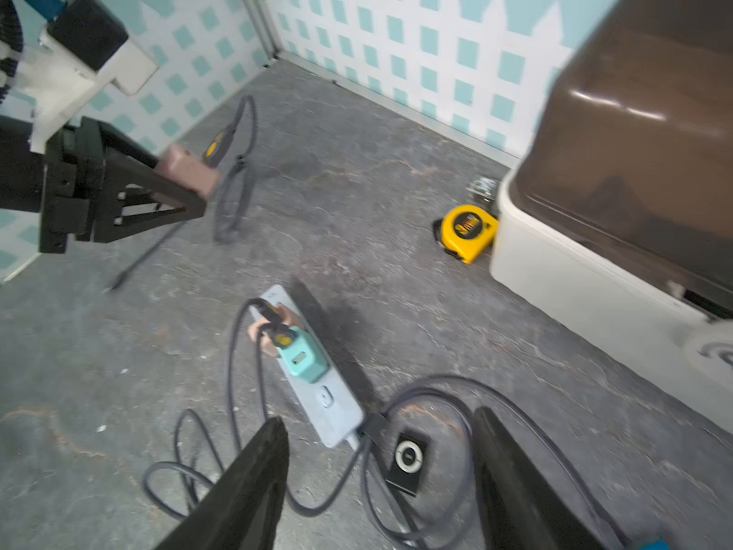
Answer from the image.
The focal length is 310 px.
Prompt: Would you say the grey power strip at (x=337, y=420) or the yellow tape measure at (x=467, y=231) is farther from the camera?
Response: The yellow tape measure.

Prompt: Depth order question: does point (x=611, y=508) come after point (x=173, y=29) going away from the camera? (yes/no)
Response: No.

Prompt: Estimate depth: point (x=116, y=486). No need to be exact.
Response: 334 millimetres.

